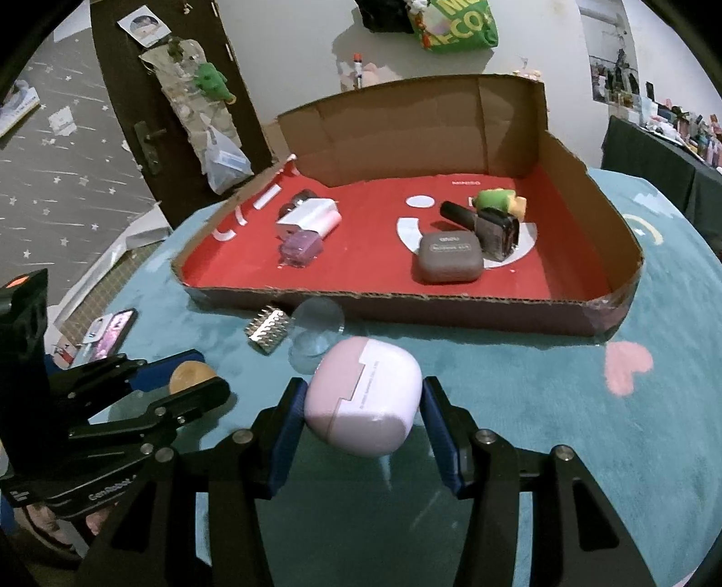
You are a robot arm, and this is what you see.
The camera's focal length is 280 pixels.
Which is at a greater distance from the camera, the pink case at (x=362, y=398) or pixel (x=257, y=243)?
The farther one is pixel (x=257, y=243).
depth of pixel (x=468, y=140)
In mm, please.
It's 296 millimeters away.
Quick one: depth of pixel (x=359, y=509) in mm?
106 millimeters or so.
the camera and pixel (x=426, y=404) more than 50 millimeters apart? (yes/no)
yes
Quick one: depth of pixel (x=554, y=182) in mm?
Pixel (x=554, y=182) sits about 221 millimeters away.
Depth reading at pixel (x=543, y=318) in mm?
It's 130 millimeters away.
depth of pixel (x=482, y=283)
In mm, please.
Roughly 190 millimeters.
